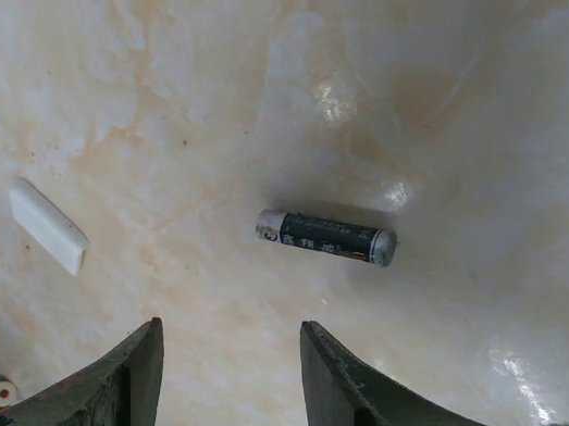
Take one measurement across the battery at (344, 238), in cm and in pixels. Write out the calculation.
True size ≈ 4.3 cm
Endpoints: (257, 219), (394, 250)
Apparent size = √((394 − 257)² + (250 − 219)²) = 140 px
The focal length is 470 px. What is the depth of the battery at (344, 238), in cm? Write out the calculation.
Depth = focal length × true size ÷ apparent size = 470 × 4.3 ÷ 140 = 14.4 cm
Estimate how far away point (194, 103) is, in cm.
14.5
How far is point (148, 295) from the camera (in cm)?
23.4
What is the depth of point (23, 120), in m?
0.203
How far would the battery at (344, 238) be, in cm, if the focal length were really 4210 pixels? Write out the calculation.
Depth = focal length × true size ÷ apparent size = 4210 × 4.3 ÷ 140 = 129.3 cm
